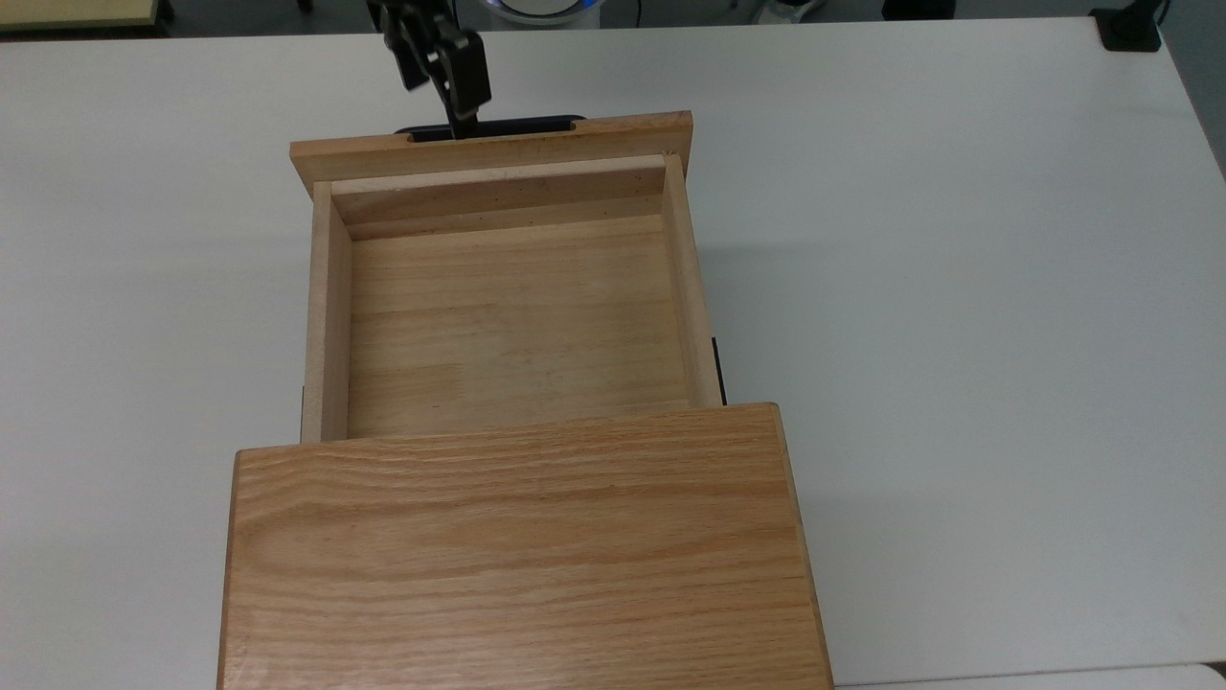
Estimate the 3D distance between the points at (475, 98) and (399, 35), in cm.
9.4
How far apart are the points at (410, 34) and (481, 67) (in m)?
0.055
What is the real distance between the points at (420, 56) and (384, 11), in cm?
4.3
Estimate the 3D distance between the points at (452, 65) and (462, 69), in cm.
0.9
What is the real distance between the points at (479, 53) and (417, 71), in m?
0.127
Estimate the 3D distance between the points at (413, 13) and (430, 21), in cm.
1.9
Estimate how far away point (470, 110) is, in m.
0.649
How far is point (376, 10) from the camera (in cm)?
65.8
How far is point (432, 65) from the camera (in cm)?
61.4
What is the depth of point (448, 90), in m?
0.626
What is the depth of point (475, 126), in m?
0.662
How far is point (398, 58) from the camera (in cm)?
67.8
